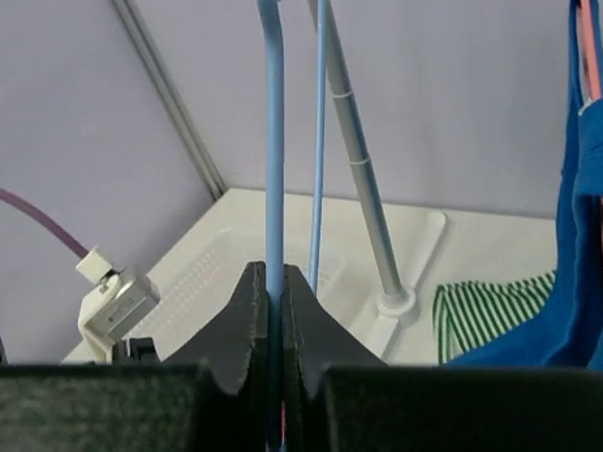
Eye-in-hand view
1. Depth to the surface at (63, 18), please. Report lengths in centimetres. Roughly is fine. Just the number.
82
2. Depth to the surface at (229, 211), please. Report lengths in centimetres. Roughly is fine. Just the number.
105
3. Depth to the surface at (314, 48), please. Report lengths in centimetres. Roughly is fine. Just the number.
77
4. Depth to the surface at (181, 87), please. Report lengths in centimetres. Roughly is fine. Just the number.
99
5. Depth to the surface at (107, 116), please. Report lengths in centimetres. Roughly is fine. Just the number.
91
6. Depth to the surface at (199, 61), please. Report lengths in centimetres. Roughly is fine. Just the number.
91
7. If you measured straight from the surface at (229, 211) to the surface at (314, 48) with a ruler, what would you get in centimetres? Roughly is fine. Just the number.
41
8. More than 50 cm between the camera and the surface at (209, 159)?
yes
